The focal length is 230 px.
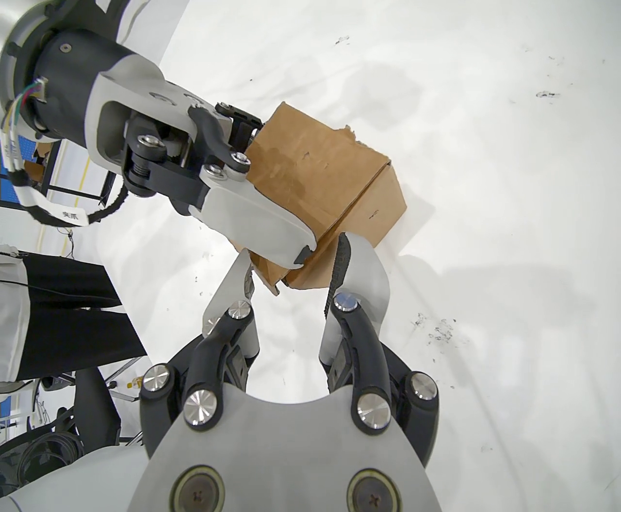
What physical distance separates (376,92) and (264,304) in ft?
0.730

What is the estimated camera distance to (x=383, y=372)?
0.206 feet

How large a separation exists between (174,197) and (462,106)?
7.91 inches

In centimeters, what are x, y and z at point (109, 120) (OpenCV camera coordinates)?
(-8.1, -5.5, 9.8)

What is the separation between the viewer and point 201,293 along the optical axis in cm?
29.0

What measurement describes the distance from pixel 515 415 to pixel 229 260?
10.67 inches

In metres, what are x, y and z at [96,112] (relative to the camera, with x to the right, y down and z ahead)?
(-0.084, -0.056, 0.094)

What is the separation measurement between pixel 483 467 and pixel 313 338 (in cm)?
14.3

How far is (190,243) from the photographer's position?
31.2cm

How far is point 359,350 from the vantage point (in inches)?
2.68

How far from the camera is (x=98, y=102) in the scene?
0.304 feet

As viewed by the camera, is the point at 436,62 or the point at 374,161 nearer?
the point at 374,161

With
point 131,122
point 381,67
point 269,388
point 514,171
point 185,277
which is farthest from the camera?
point 185,277

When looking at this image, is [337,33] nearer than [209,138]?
No

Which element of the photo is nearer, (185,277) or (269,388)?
(269,388)

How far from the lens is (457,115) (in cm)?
16.1

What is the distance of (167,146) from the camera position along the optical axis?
0.105 metres

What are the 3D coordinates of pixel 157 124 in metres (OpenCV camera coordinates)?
(-0.060, -0.053, 0.100)

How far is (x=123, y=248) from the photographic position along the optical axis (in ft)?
1.344

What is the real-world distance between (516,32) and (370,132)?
0.123 m

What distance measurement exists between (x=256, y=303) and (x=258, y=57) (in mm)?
297

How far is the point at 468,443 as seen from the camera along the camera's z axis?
13.7cm

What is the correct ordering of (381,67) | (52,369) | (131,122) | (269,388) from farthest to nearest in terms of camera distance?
(52,369) → (269,388) → (381,67) → (131,122)
